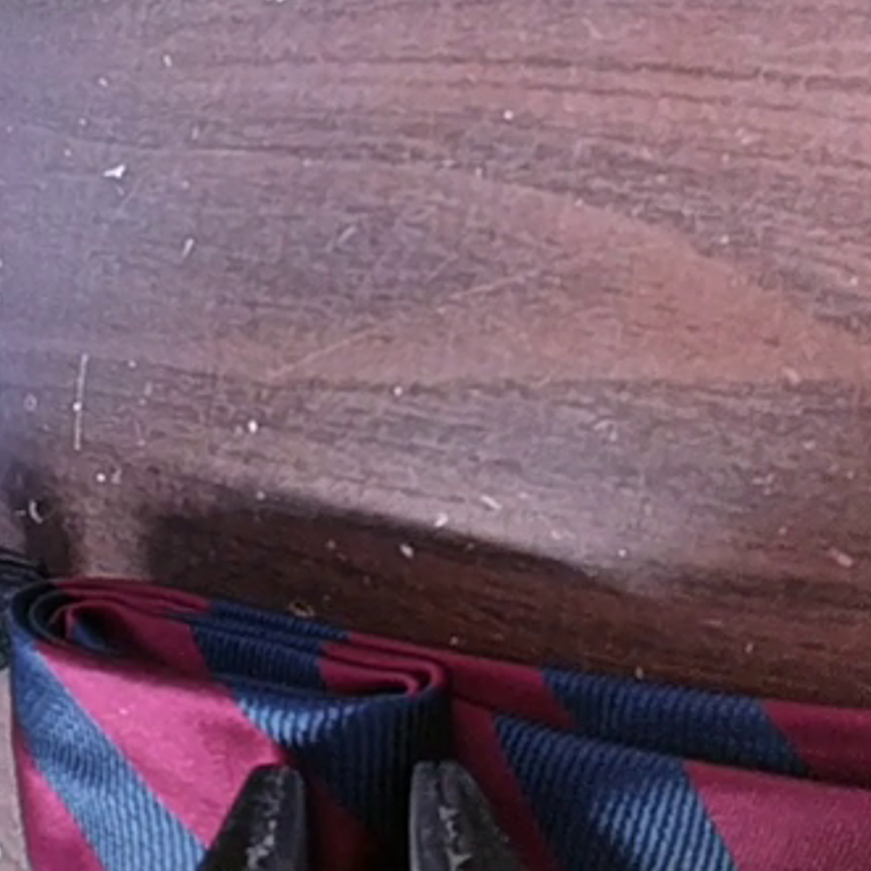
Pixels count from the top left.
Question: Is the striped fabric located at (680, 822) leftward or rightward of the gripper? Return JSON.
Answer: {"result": "right"}

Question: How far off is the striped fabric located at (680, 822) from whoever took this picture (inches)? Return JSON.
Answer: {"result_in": 3.2}

